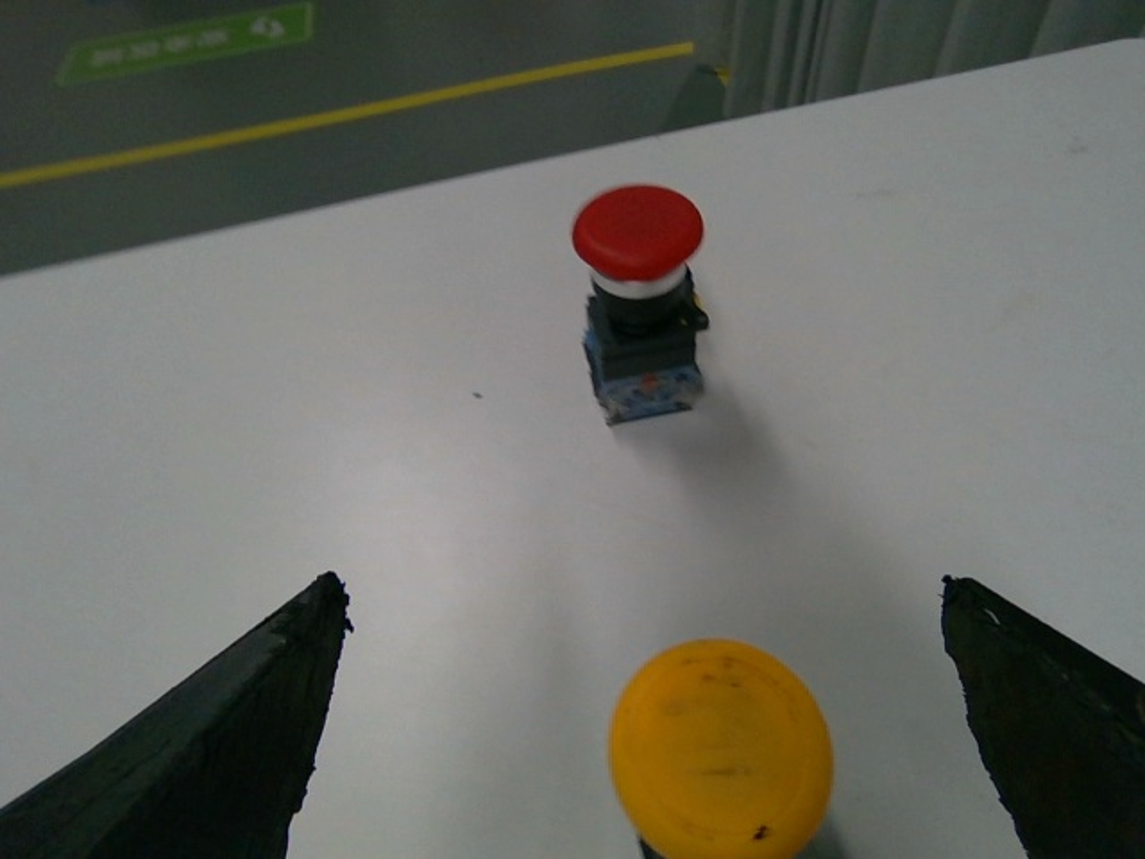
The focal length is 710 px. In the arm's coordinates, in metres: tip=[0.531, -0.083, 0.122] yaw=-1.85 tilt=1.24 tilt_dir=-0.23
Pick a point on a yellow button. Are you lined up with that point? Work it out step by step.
Yellow button: at (721, 741)
Spot straight below the gripper: (642, 684)
Offset right in the picture: about 0.012 m
Offset up in the picture: about -0.010 m
Picture right, in the arm's axes = (cos(yaw), sin(yaw)) = (cos(-1.85), sin(-1.85)) = (-0.276, -0.961)
Picture up, in the arm's axes = (-sin(yaw), cos(yaw)) = (0.961, -0.276)
Move = offset right * picture right + offset up * picture up = 0.012 * (-0.276, -0.961) + (-0.010) * (0.961, -0.276) = (-0.013, -0.009) m
Goal = tip + move = (0.531, -0.083) + (-0.013, -0.009) = (0.518, -0.092) m
Distance to move = sqrt((-0.013)^2 + (-0.009)^2) = 0.016 m
Lined up (within 0.02 m)? 0.016 < 0.02, so yes
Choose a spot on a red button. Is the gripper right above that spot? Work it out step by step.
Red button: at (637, 231)
Spot straight below the gripper: (642, 684)
Offset right in the picture: about 0.006 m
Offset up in the picture: about 0.124 m
Picture right, in the arm's axes = (cos(yaw), sin(yaw)) = (cos(-1.85), sin(-1.85)) = (-0.276, -0.961)
Picture up, in the arm's axes = (-sin(yaw), cos(yaw)) = (0.961, -0.276)
Move = offset right * picture right + offset up * picture up = 0.006 * (-0.276, -0.961) + 0.124 * (0.961, -0.276) = (0.118, -0.040) m
Goal = tip + move = (0.531, -0.083) + (0.118, -0.040) = (0.649, -0.123) m
Distance to move = sqrt(0.118^2 + (-0.040)^2) = 0.125 m
Lined up (within 0.02 m)? 0.125 >= 0.02, so no
